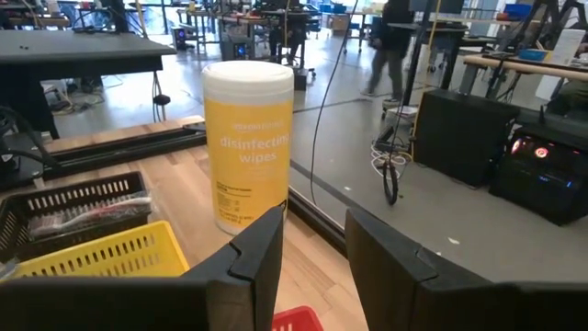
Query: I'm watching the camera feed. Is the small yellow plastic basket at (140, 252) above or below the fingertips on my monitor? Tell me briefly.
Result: The small yellow plastic basket at (140, 252) appears below the fingertips in the shot.
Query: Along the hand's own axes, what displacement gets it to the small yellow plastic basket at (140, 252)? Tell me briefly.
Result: The fingertips need to go 18.3 cm to the left, 15.0 cm down and 18.4 cm forward.
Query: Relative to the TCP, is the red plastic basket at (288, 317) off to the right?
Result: Nope.
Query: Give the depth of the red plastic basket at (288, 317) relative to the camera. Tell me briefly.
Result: Maybe 24.9 cm.
